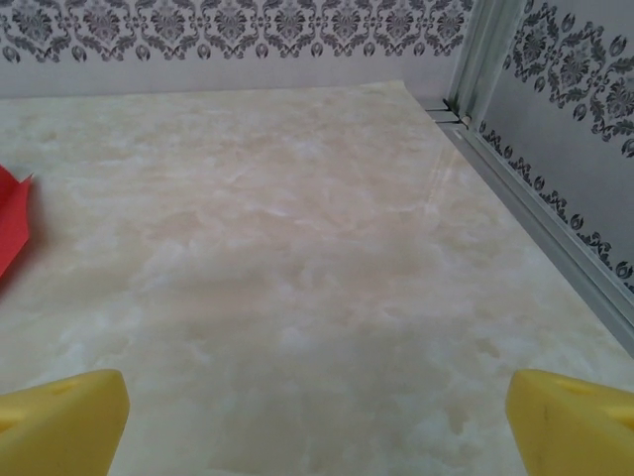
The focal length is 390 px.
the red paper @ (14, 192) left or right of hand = left
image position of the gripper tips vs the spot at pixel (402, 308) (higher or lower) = lower
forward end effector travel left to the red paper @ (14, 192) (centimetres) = 19.5
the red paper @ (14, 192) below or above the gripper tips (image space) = above
